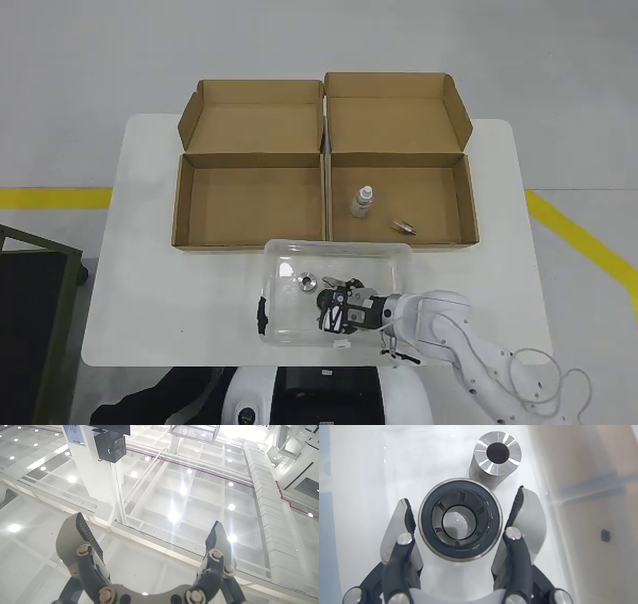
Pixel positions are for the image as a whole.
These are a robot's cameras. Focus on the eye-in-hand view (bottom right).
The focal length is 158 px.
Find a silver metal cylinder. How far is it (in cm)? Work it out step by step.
Position in the image: (496, 462)
Opposite edges: (474, 448), (515, 469)
Span in the image = sqrt((515 - 474)^2 + (469 - 448)^2) = 46 px
Real span ≈ 3.6 cm
Depth = focal length * real span / span in the image = 158 * 3.6 / 46 = 12.4 cm
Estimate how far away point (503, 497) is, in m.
0.17
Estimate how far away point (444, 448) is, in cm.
17.6
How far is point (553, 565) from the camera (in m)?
0.16
